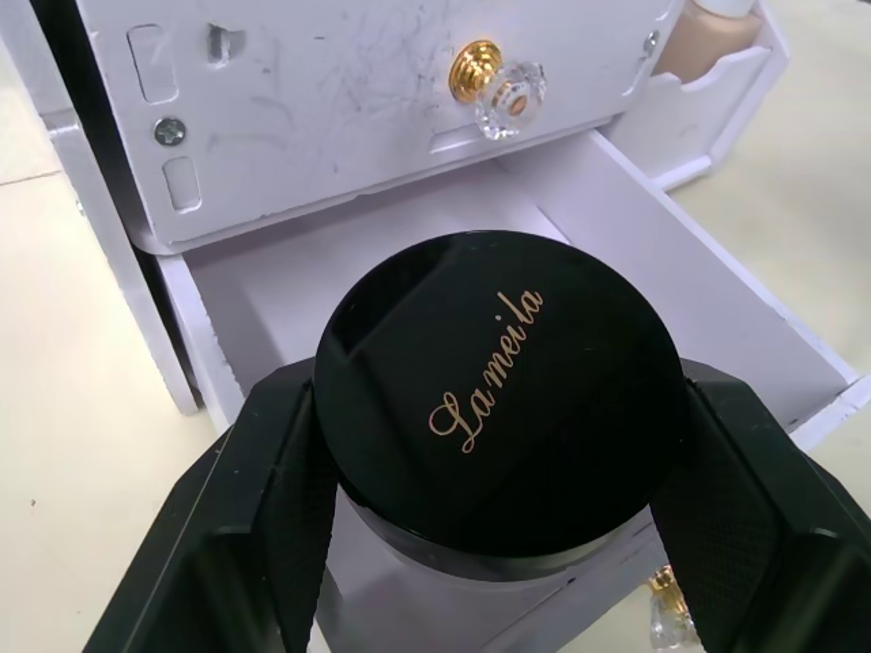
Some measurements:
1. Teleop here, how wide is the round black compact so I can set the jaws? Report lengths in centimeters. Tell me briefly.
5.1 cm
2. Pick the nearer of the round black compact and the small bottle @ x=715, y=27. Answer in a sentence.
That's the round black compact.
